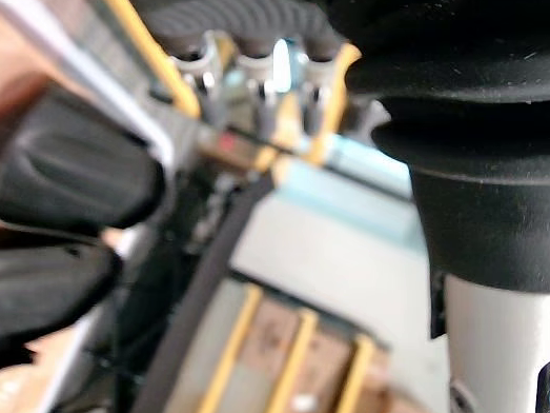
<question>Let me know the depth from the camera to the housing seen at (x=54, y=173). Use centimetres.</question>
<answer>Around 30.6 cm</answer>
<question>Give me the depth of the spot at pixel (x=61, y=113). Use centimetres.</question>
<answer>Around 28.3 cm</answer>
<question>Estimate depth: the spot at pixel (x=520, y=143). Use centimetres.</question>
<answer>Around 7.3 cm</answer>
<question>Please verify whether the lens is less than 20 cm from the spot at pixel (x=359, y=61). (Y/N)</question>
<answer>Y</answer>
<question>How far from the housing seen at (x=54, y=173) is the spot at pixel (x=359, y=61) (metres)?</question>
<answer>Around 0.322 m</answer>
